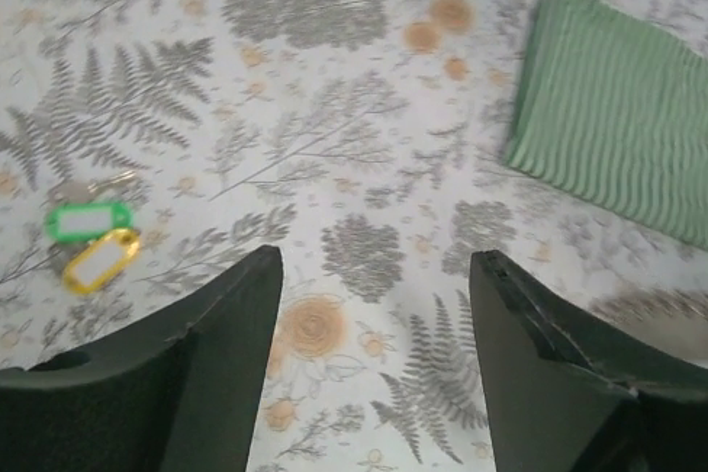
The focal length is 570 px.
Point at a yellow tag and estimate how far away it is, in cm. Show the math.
Pixel: (108, 256)
Edges: (90, 245), (113, 274)
Apparent span = √((113 - 90)² + (274 - 245)²) = 37 px
Actual span ≈ 2.3 cm
Depth = focal length · actual span / apparent span = 570 · 2.3 / 37 = 35.4 cm
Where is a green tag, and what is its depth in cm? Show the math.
Pixel: (71, 222)
Edges: (87, 203), (90, 239)
Apparent span = √((90 - 87)² + (239 - 203)²) = 36 px
Actual span ≈ 2.3 cm
Depth = focal length · actual span / apparent span = 570 · 2.3 / 36 = 36.4 cm
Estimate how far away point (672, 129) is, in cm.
50.2
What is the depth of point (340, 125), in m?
0.42
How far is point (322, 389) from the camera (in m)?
0.36
